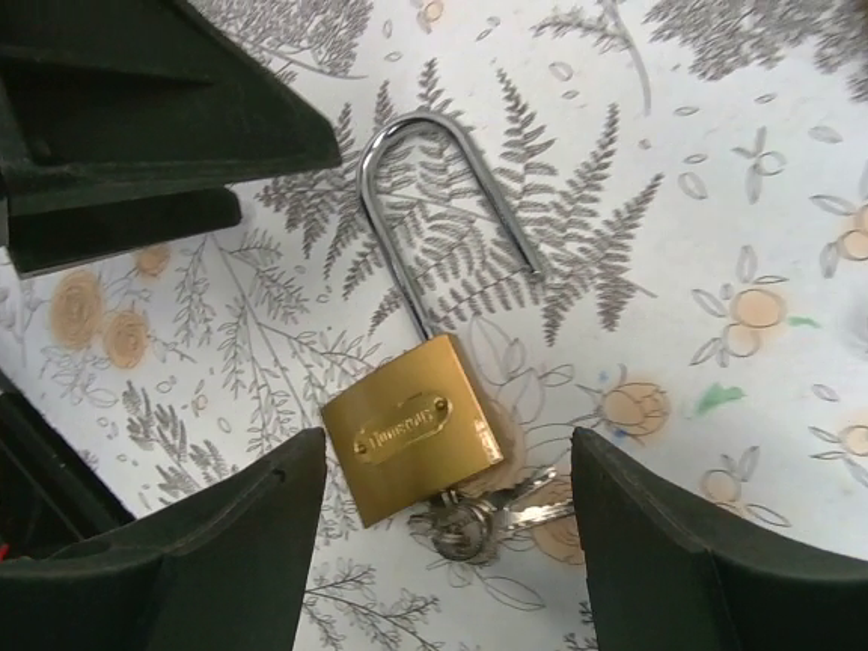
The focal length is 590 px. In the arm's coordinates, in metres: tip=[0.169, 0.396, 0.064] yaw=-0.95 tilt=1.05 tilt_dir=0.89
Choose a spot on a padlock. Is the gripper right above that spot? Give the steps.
Padlock: pixel (413, 430)
Where the gripper would land: (495, 443)
Error right in the picture ≈ -0.028 m
Error up in the picture ≈ 0.004 m
Picture right, in the arm's axes = (cos(yaw), sin(yaw)) = (cos(-0.95), sin(-0.95)) = (0.582, -0.813)
Picture up, in the arm's axes = (-sin(yaw), cos(yaw)) = (0.813, 0.582)
Move = error right · picture right + error up · picture up = -0.028 · (0.582, -0.813) + 0.004 · (0.813, 0.582) = (-0.013, 0.025) m
Target = tip + move = (0.169, 0.396) + (-0.013, 0.025) = (0.156, 0.421) m
Distance to move = √((-0.013)² + 0.025²) = 0.028 m
Lined up (within 0.02 m)? 0.028 ≥ 0.02, so no
